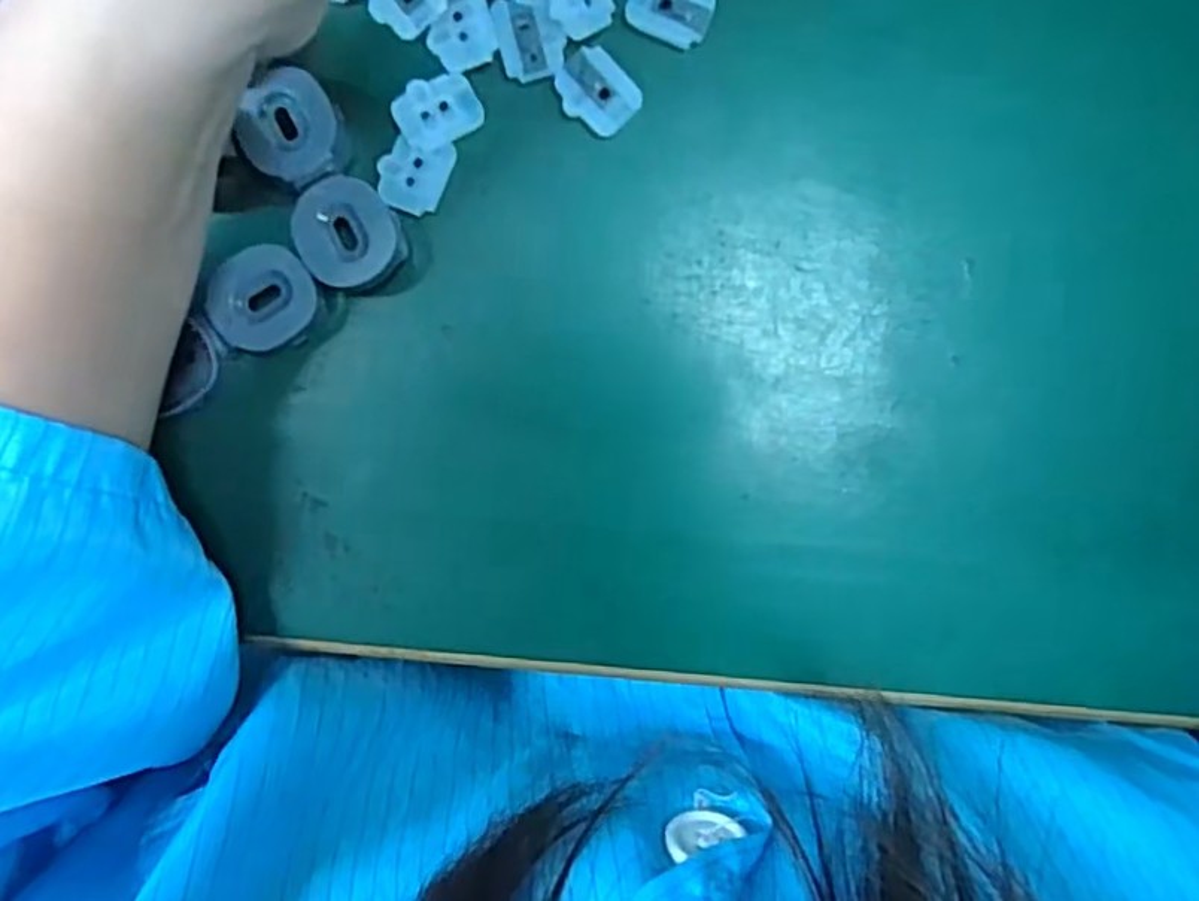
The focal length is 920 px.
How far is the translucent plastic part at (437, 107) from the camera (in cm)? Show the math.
Edges: (399, 130), (474, 91)
Actual size ≈ 2.2 cm
Size in the image = sqrt((474 - 399)^2 + (130 - 91)^2) = 85 px
Depth = focal length * actual size / size in the image = 920 * 2.2 / 85 = 23.8 cm
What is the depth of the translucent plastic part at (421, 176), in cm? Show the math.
Edges: (403, 136), (403, 212)
Actual size ≈ 2.0 cm
Size in the image = 212 - 136 = 76 px
Depth = focal length * actual size / size in the image = 920 * 2.0 / 76 = 24.2 cm
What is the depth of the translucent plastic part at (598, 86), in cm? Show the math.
Edges: (565, 58), (627, 123)
Actual size ≈ 2.4 cm
Size in the image = sqrt((627 - 565)^2 + (123 - 58)^2) = 90 px
Depth = focal length * actual size / size in the image = 920 * 2.4 / 90 = 24.5 cm
